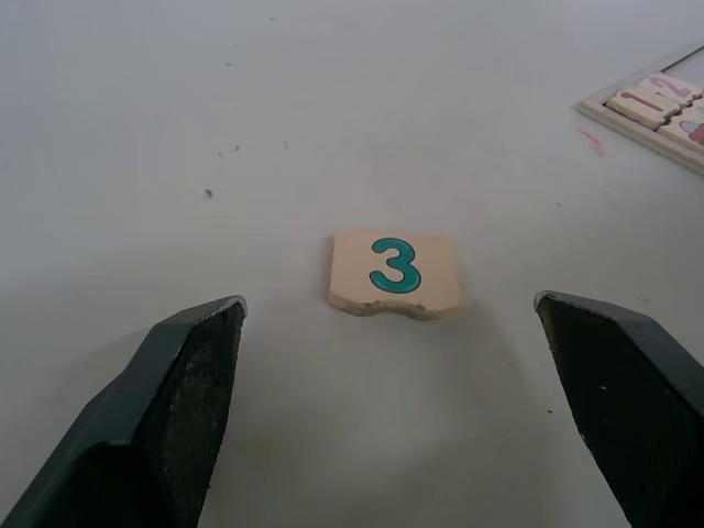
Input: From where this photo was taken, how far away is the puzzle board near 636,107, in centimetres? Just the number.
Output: 21.5
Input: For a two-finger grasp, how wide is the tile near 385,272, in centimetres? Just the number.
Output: 3.6
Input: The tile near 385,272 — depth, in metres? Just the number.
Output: 0.121
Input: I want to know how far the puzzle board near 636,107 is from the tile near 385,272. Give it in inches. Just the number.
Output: 7.2
